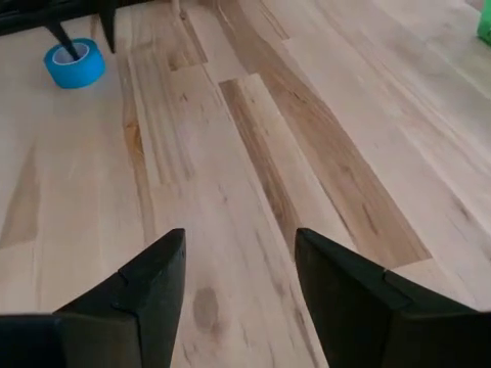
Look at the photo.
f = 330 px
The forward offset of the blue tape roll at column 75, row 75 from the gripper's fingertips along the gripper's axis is 11.0 in.
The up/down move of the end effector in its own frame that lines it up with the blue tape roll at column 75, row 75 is 1.6 in up.
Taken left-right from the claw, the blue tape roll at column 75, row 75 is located 6.4 in left.
